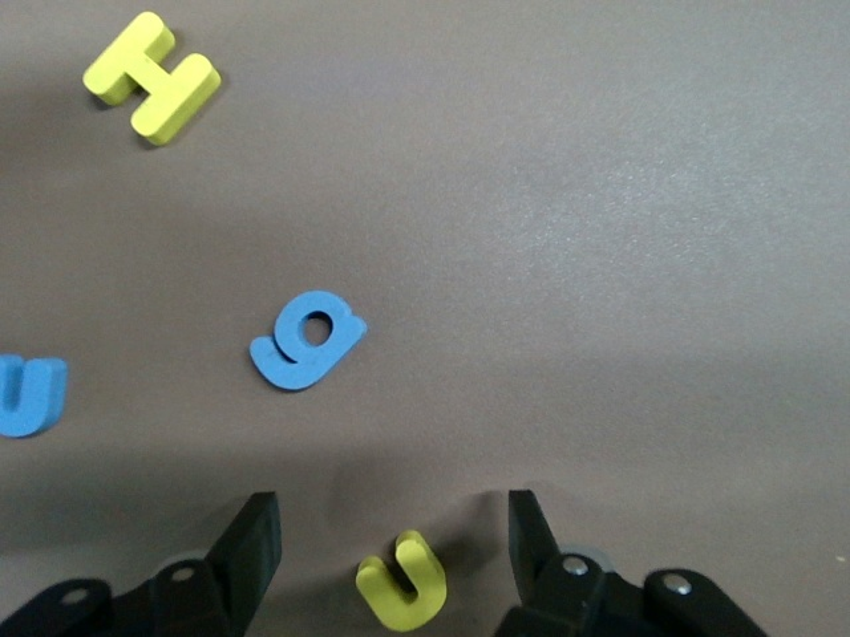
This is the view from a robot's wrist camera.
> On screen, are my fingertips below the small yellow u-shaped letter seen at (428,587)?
No.
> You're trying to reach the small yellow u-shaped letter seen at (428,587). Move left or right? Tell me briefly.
Right, I think.
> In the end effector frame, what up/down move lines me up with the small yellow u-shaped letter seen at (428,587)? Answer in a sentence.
Jog 19 mm down.
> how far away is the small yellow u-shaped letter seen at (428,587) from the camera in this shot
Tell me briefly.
Roughly 154 mm.
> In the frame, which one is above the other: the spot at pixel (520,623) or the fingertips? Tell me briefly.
The fingertips appear above the spot at pixel (520,623) in the frame.
